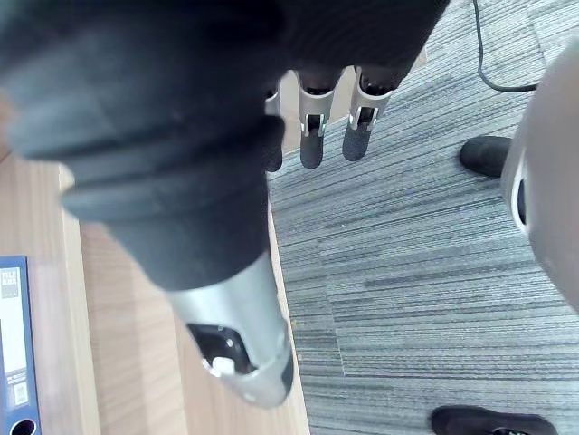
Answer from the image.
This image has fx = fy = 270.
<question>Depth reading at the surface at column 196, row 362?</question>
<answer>Around 75.6 cm.</answer>
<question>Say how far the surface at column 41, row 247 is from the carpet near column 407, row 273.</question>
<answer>Around 61.5 cm, point to point.</answer>
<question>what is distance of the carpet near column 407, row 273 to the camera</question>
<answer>The carpet near column 407, row 273 sits about 56.2 cm away.</answer>
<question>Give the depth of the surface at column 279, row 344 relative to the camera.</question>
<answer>The camera is 7.3 cm from the surface at column 279, row 344.</answer>
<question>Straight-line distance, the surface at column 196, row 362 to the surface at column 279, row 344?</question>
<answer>~79.7 cm</answer>
